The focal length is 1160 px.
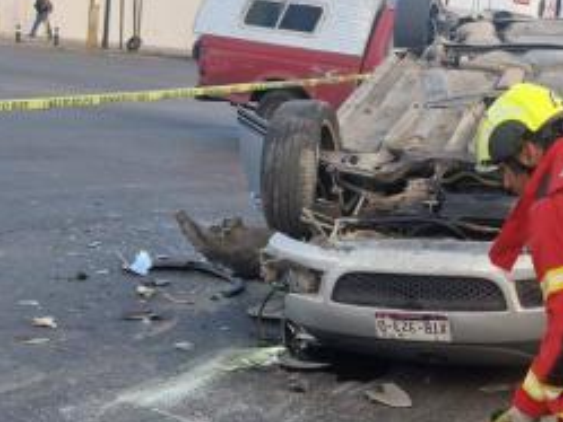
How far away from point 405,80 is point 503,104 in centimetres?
376

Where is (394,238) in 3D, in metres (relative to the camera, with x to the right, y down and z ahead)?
(0.52, 0.12, 5.32)

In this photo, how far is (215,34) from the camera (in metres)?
13.9

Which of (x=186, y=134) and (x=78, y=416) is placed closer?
(x=78, y=416)

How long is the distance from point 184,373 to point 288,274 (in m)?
0.67

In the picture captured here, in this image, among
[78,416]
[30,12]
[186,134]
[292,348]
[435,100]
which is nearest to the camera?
[78,416]

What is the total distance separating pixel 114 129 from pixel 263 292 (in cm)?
857

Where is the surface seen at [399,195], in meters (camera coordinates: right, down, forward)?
(0.59, -0.08, 5.84)

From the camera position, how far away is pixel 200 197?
10.4 m

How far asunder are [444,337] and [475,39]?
3.32m

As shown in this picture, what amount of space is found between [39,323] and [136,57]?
31.8 metres

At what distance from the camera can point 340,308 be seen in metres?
5.05

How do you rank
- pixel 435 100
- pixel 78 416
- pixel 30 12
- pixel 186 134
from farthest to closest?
pixel 30 12, pixel 186 134, pixel 435 100, pixel 78 416

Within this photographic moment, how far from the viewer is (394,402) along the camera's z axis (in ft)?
16.6

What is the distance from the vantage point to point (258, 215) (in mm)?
9289

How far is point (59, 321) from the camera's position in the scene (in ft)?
20.3

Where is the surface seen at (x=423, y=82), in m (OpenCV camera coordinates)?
(0.86, -0.78, 7.01)

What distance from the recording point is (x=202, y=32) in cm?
1400

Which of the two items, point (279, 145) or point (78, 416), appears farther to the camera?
point (279, 145)

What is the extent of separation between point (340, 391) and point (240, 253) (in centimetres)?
212

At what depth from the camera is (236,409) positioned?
16.1 ft

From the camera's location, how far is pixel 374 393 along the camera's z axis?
5.15 m

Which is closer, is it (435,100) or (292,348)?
(292,348)
